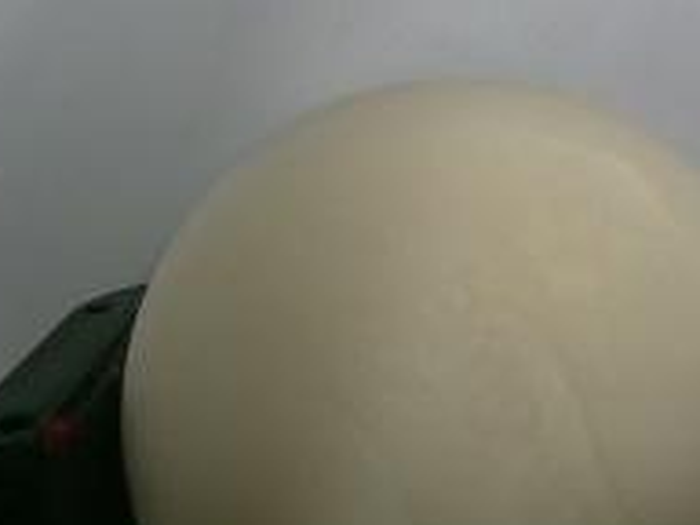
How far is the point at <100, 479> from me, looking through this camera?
Around 7.6 cm.
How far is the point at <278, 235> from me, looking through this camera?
Around 7.1 cm.
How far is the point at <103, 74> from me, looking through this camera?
Around 10.4 cm.
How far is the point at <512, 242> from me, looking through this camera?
Around 6.7 cm.
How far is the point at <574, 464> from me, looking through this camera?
Around 6.6 cm.
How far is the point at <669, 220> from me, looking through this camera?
Around 7.0 cm.
